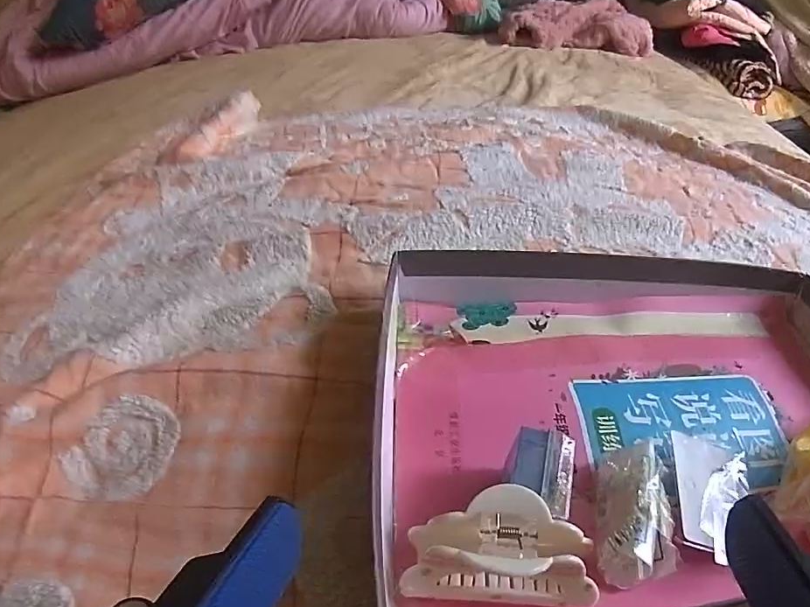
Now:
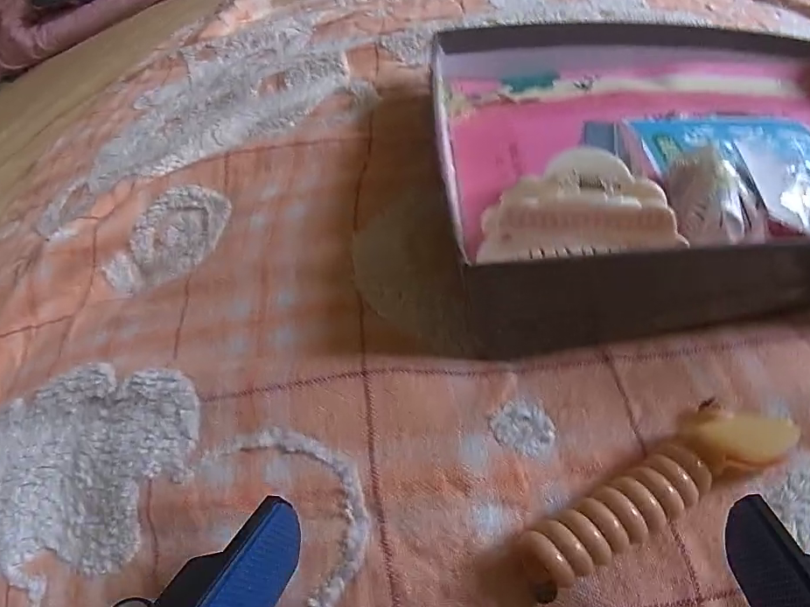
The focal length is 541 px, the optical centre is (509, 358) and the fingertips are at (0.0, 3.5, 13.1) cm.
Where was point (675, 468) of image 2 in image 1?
out of view
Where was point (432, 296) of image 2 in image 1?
[358, 600]
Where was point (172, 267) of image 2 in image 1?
[124, 482]
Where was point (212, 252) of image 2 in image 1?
[160, 480]
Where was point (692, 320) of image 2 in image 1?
out of view
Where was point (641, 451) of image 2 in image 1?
out of view
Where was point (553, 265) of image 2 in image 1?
out of view
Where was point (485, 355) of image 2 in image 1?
out of view
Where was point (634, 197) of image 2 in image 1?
[548, 547]
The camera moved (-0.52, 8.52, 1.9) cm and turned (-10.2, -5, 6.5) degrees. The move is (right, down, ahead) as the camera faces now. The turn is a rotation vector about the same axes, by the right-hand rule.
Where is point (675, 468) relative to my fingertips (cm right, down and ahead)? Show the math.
Same point in image 1: out of view, so can't triangulate
Depth by eye: about 13.2 cm
Right of the camera: about 4.3 cm
Down from the camera: about 2.8 cm
Offset = (right, down, depth) - fingertips = (4.3, 2.8, 13.2) - (0.0, 3.5, 13.1) = (4.3, -0.7, 0.1) cm
Is that point where the fingertips would close? maybe
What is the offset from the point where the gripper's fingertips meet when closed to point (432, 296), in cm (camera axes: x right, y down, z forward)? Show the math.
Same point in image 1: (358, 600)
Lens distortion: too large to triangulate
Depth by eye: about 18.8 cm
Right of the camera = (x - centre x) * depth / focal length = (432 - 509) * 18.8 / 541 = -2.7 cm
Down from the camera = (y - centre y) * depth / focal length = (296 - 358) * 18.8 / 541 = -2.2 cm
Offset = (right, down, depth) - fingertips = (-2.7, -2.2, 18.8) - (0.0, 3.5, 13.1) = (-2.7, -5.7, 5.7) cm
Is that point where the fingertips would close? no
